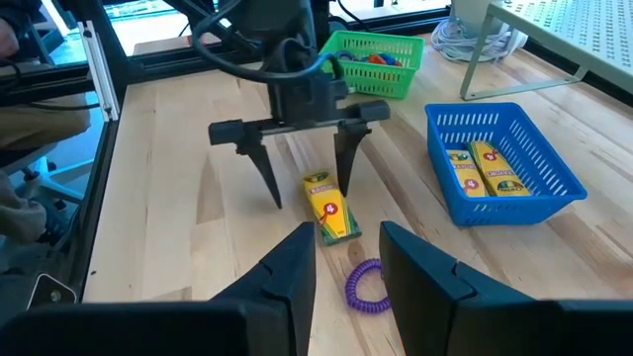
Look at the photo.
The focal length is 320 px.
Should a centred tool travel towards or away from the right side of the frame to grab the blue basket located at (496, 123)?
towards
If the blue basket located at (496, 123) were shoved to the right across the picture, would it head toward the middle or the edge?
the edge
